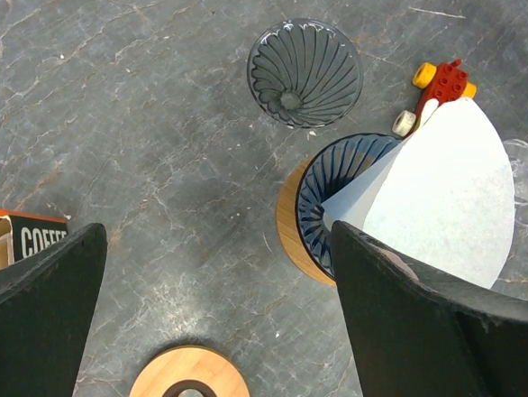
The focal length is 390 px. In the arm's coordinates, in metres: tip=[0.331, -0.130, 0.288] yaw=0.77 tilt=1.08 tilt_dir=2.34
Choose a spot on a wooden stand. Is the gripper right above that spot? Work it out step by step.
Wooden stand: at (190, 367)
Where the gripper would land: (219, 249)
Gap right in the picture ≈ -0.029 m
Gap up in the picture ≈ -0.113 m
Picture right, in the arm's axes = (cos(yaw), sin(yaw)) = (cos(0.77), sin(0.77)) = (0.718, 0.696)
Picture up, in the arm's axes = (-sin(yaw), cos(yaw)) = (-0.696, 0.718)
Move = gap right × picture right + gap up × picture up = -0.029 × (0.718, 0.696) + (-0.113) × (-0.696, 0.718) = (0.058, -0.101) m
New position = tip + move = (0.331, -0.130) + (0.058, -0.101) = (0.389, -0.231) m
Length of the move = √(0.058² + (-0.101)²) = 0.116 m
Lined up (within 0.02 m)? 0.116 ≥ 0.02, so no
